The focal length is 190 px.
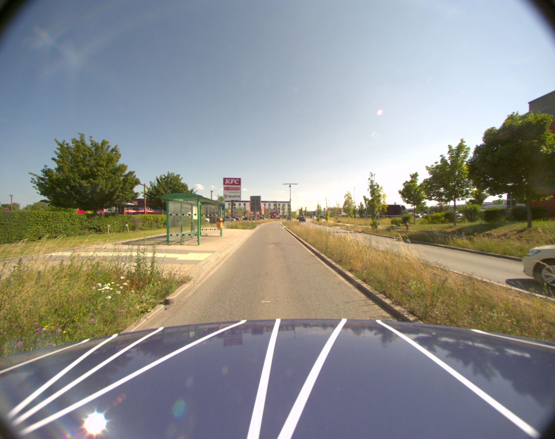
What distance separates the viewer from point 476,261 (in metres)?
7.67

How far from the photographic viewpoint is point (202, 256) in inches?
305

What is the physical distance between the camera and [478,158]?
13.9 m

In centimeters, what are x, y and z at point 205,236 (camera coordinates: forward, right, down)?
(1412, -529, 104)

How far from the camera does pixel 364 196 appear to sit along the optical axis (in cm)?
2041

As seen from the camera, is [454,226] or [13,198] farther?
[13,198]

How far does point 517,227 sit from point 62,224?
2998 centimetres

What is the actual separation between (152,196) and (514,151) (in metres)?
31.2

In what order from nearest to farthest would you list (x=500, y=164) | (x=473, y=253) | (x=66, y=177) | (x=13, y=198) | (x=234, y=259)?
(x=234, y=259)
(x=473, y=253)
(x=66, y=177)
(x=500, y=164)
(x=13, y=198)

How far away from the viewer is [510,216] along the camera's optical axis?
18.5 metres

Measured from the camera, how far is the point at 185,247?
9.64 meters

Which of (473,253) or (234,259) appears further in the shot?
(473,253)

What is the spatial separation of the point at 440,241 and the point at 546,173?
26.8ft

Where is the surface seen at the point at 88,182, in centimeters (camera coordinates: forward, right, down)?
(1270, -1241, -257)

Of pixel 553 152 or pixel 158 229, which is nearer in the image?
pixel 553 152

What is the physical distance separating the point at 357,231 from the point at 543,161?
12750 millimetres

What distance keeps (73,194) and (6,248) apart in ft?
15.2

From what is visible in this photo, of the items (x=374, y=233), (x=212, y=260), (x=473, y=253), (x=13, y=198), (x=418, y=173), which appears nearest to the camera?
(x=212, y=260)

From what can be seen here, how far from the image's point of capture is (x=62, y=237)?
10748 millimetres

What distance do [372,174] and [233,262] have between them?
59.0 feet

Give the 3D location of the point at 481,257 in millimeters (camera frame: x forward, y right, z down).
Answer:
(8474, 8816, 1551)

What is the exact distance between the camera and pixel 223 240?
41.3 ft

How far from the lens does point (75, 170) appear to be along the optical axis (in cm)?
1239
